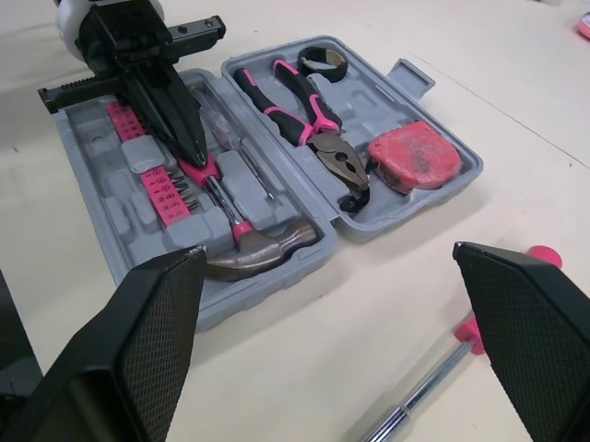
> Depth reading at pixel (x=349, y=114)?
290 mm
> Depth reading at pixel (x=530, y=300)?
69 mm
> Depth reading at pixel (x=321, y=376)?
182 mm
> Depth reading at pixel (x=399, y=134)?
270 mm
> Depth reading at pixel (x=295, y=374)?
181 mm
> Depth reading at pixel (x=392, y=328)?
199 mm
